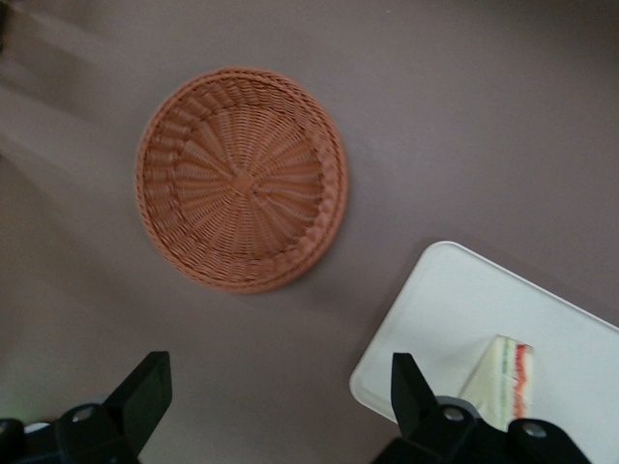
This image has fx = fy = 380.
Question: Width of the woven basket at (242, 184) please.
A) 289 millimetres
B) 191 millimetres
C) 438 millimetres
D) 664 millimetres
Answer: A) 289 millimetres

